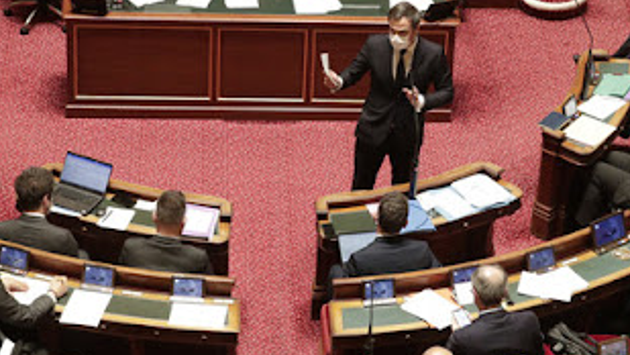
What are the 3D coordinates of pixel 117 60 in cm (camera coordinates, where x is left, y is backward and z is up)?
(127, -983, 75)

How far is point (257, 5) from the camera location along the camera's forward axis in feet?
32.4

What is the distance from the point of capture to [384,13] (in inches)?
390

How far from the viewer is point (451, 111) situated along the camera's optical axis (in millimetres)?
10167

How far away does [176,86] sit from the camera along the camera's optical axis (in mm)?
9955

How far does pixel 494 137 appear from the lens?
996cm

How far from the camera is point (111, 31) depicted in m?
9.72

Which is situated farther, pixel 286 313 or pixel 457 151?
pixel 457 151

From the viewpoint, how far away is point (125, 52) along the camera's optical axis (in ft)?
32.2

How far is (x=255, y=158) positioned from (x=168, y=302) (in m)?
2.65

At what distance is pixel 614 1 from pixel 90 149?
436 cm

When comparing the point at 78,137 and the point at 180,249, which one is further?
the point at 78,137

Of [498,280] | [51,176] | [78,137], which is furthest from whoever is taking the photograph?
[78,137]

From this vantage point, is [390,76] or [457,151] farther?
[457,151]

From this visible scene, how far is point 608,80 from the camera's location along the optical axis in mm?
9207

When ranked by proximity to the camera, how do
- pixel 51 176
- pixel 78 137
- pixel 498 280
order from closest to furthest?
pixel 498 280
pixel 51 176
pixel 78 137

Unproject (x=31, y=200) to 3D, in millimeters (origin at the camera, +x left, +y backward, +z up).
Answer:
(1370, -7452, -113)

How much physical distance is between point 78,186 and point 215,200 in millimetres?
712

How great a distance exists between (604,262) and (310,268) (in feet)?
5.99

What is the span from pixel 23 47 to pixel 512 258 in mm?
4602

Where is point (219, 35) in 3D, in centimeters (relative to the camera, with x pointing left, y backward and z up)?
(61, -979, 91)

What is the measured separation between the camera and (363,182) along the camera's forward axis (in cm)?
865

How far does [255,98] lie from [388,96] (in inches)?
74.3
